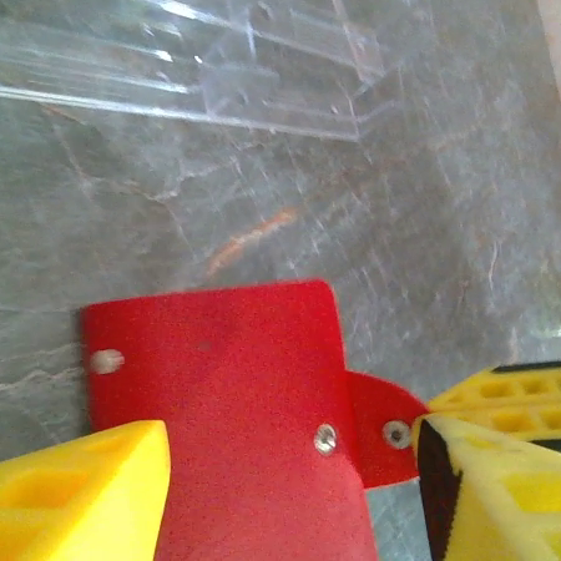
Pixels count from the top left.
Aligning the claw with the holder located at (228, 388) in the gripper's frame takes 1.8 cm to the left and 2.6 cm down.
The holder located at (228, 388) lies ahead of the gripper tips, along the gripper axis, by 4.7 cm.
